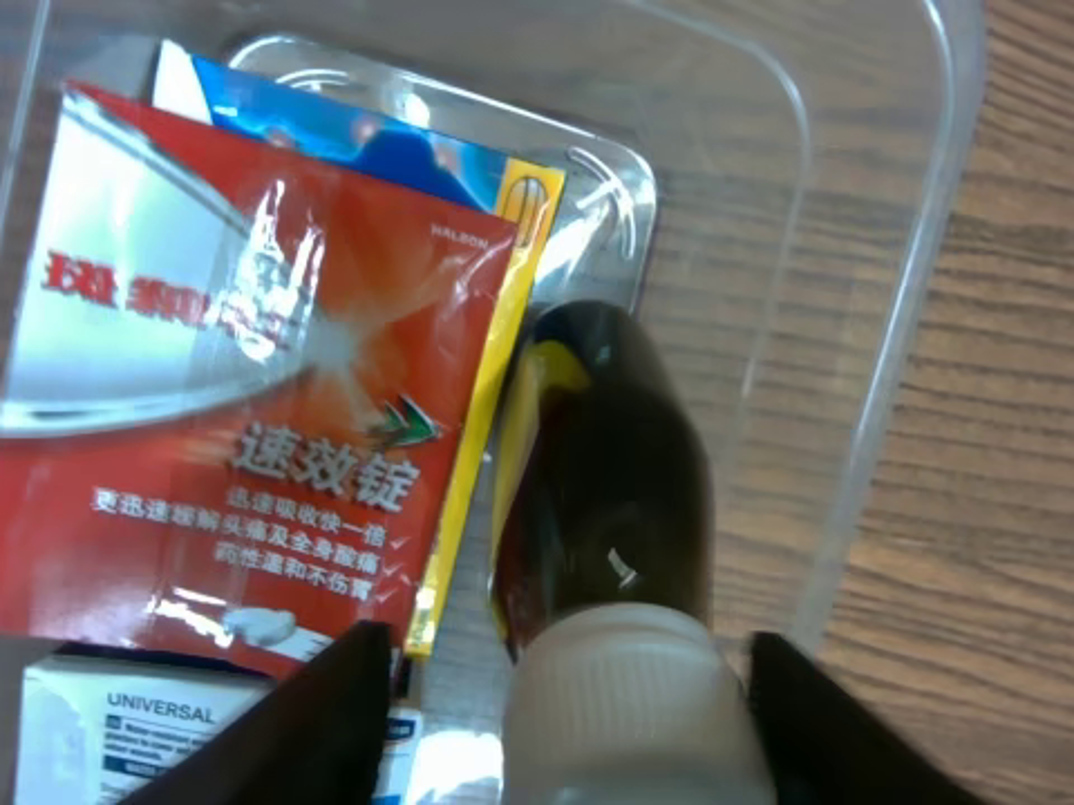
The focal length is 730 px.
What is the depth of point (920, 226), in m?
0.208
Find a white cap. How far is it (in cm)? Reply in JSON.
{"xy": [625, 714], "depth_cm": 7.1}
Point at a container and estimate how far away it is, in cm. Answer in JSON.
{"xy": [790, 103], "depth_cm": 19.6}
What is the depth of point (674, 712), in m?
0.072
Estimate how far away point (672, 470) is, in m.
0.105
